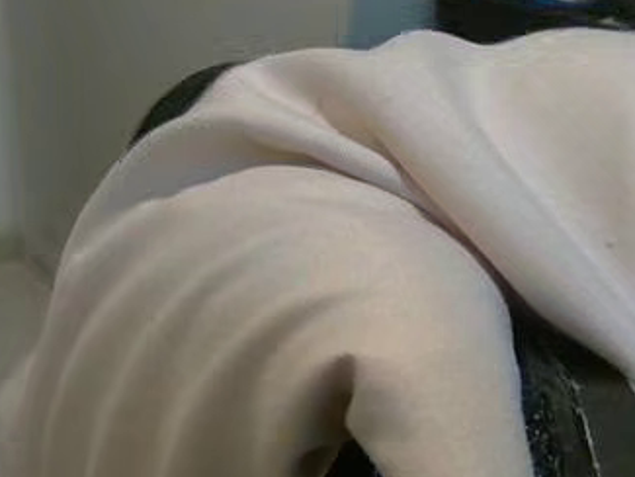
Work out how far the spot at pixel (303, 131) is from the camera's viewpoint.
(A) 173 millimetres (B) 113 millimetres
(B) 113 millimetres
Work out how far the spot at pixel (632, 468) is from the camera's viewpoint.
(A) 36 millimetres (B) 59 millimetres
(B) 59 millimetres
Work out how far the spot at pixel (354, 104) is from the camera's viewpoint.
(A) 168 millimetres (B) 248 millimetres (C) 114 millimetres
(C) 114 millimetres
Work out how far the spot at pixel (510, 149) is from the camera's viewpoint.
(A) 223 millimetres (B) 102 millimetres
(B) 102 millimetres
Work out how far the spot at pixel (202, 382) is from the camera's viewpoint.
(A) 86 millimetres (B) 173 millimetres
(A) 86 millimetres
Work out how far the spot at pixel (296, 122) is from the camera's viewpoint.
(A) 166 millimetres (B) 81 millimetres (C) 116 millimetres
(C) 116 millimetres
